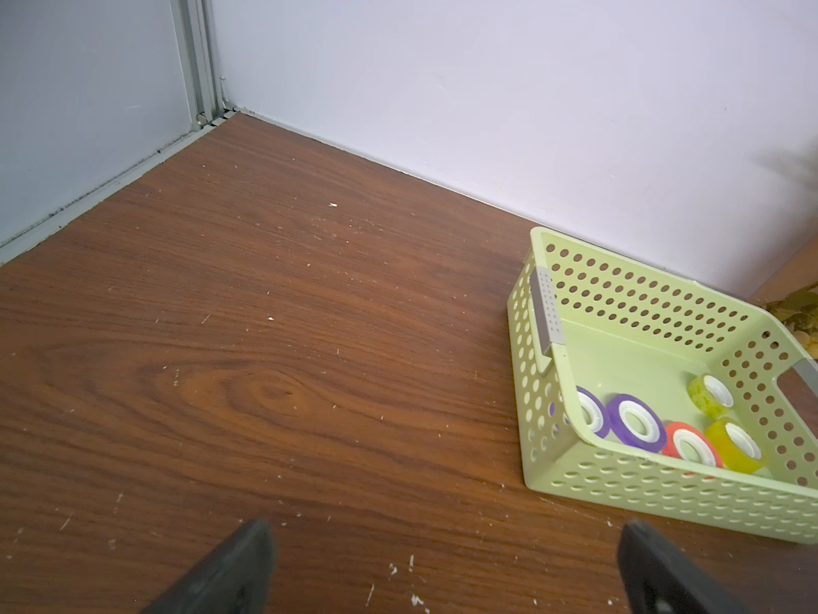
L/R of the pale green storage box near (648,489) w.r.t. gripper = right
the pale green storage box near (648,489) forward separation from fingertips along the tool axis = 3.6 inches
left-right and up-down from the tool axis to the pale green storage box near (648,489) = 5.1 inches to the right; 3.8 inches down
